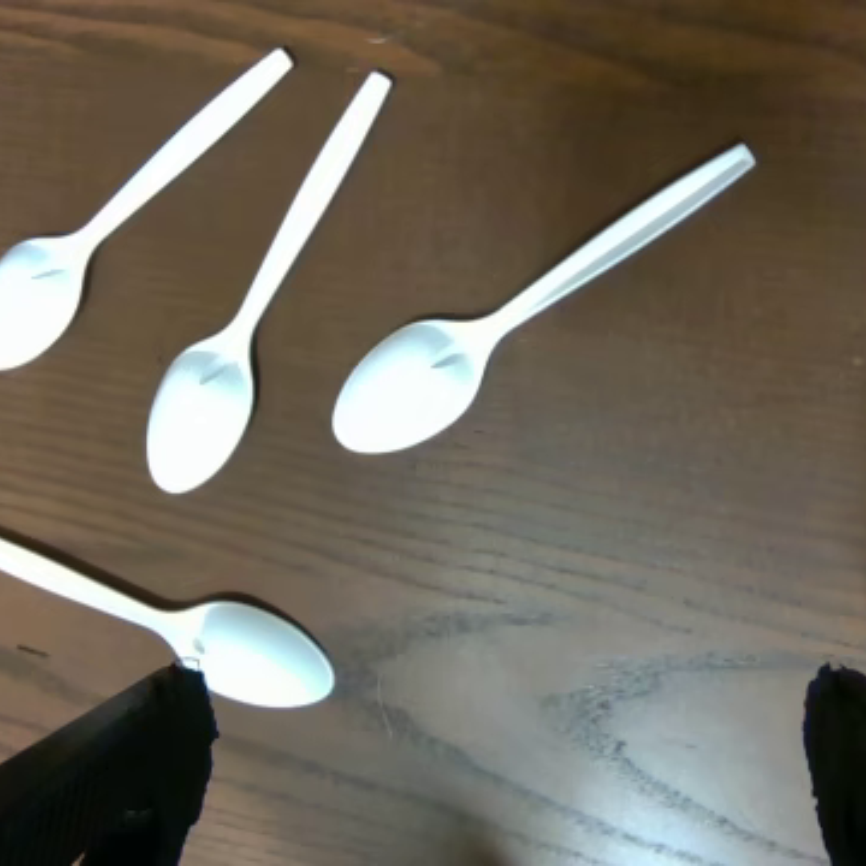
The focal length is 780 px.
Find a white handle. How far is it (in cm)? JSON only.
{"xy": [248, 87], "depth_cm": 27.5}
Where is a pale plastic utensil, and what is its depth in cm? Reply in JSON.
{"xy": [265, 669], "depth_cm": 29.1}
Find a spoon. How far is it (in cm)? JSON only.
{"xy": [410, 388], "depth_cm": 27.4}
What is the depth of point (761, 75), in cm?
25.0
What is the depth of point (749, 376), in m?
0.259
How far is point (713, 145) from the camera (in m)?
0.254
